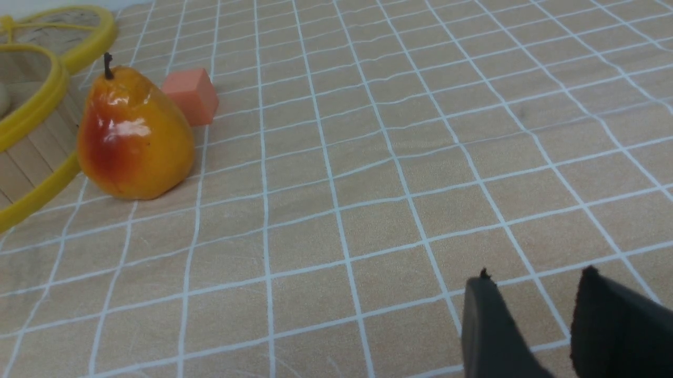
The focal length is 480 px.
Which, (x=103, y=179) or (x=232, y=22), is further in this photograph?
(x=232, y=22)

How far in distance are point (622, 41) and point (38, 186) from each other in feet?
1.660

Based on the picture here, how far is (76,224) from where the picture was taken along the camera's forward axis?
14.31 inches

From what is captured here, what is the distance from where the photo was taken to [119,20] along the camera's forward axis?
0.679 meters

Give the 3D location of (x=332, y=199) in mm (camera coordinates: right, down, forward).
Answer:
(-10, 1, 336)

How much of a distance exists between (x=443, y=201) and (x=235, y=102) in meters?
0.243

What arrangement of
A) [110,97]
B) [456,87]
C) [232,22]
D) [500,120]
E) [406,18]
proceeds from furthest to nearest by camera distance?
[232,22]
[406,18]
[456,87]
[500,120]
[110,97]

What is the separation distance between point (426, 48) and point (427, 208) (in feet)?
0.741

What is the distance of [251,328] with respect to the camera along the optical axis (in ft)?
0.889

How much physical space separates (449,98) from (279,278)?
0.711 ft

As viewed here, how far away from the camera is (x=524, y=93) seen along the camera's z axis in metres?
0.392

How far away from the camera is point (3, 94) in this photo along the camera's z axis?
427 millimetres

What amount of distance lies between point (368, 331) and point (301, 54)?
1.121 feet

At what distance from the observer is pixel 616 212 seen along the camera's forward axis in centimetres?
28.4

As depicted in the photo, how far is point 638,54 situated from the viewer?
1.327 feet

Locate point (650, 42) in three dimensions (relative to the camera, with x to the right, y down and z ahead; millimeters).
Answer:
(263, -135, 414)

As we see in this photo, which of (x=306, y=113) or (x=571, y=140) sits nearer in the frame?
(x=571, y=140)

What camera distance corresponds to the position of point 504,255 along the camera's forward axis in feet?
0.903

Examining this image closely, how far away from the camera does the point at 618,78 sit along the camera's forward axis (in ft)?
1.265

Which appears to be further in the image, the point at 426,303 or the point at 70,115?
the point at 70,115

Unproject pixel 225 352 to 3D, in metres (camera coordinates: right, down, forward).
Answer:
(-0.066, 0.085, 0.262)

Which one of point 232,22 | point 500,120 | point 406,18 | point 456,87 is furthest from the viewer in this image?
point 232,22

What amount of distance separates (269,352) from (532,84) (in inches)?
11.83
